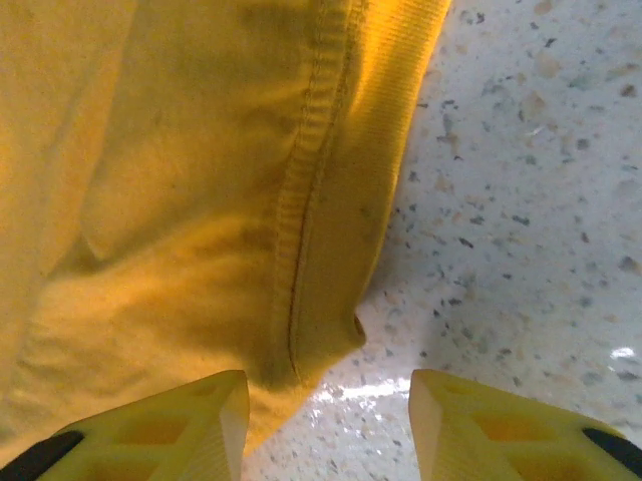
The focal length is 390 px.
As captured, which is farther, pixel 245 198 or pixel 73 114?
pixel 73 114

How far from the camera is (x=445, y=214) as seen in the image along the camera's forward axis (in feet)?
0.285

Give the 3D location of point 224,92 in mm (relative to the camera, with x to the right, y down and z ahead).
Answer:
(-23, -35, 91)

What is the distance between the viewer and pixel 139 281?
0.111 meters

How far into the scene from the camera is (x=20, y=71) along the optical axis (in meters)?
0.127

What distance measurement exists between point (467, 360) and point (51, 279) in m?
0.126

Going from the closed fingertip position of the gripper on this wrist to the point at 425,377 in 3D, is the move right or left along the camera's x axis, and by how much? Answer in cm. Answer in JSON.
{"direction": "right", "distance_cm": 2.1}

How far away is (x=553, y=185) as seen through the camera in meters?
0.077

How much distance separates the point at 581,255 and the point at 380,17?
0.204 ft

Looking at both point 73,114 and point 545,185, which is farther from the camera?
point 73,114

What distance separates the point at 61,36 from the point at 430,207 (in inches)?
4.69

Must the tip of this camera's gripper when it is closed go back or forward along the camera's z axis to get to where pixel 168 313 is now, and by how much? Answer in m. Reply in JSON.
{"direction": "forward", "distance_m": 0.021}

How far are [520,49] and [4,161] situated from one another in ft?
0.555

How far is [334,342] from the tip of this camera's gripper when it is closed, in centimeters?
1.1

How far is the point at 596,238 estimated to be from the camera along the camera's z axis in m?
0.077

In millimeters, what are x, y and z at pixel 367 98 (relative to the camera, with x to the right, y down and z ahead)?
(10, -31, 84)

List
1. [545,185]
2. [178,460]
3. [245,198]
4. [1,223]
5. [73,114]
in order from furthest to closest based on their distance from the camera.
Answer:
[1,223]
[73,114]
[245,198]
[545,185]
[178,460]

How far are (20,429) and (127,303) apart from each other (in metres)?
0.086

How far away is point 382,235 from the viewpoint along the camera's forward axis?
0.303 feet

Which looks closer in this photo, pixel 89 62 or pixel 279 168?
pixel 279 168

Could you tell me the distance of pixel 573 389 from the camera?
0.281 ft

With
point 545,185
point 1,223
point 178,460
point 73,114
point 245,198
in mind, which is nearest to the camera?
point 178,460

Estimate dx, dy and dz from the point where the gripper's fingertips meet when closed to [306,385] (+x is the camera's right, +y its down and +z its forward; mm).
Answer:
(-6, 2, 9)

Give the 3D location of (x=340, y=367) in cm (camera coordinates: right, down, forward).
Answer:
(0.5, 3.4, 10.9)

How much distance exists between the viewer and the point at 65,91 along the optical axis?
0.401ft

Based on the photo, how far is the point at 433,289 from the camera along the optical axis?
93 mm
